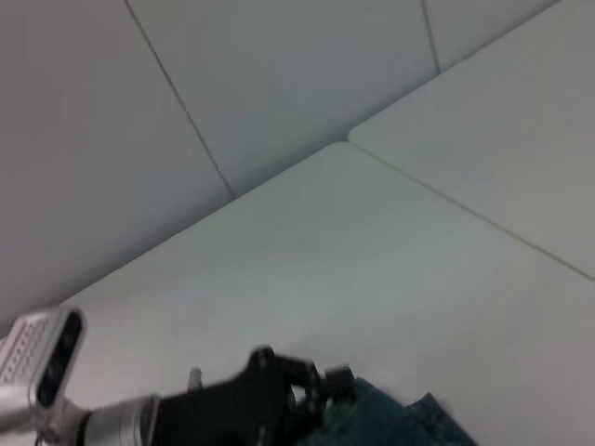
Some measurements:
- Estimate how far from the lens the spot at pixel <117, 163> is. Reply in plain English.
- The camera is separated from the spot at pixel <117, 163> by 73.9 cm.
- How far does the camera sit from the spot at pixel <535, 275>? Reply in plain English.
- The photo places the spot at pixel <535, 275> at a depth of 52.3 cm.
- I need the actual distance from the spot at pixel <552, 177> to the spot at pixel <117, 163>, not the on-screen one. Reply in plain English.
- Between the spot at pixel <552, 177> and the spot at pixel <117, 163>, the distance is 52.8 cm.
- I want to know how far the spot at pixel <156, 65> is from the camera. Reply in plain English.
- Looking through the camera, the spot at pixel <156, 65> is about 69.7 cm away.
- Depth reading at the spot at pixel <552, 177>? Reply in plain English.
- From where the picture was taken, the spot at pixel <552, 177> is about 61.3 cm away.
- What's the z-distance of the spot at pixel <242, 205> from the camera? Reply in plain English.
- From the lens, the spot at pixel <242, 205> is about 80.6 cm away.
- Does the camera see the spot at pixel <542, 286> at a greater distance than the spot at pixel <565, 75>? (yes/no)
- no
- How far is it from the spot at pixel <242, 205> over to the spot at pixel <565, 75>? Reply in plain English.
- The distance separating the spot at pixel <242, 205> and the spot at pixel <565, 75> is roughly 47.0 cm.
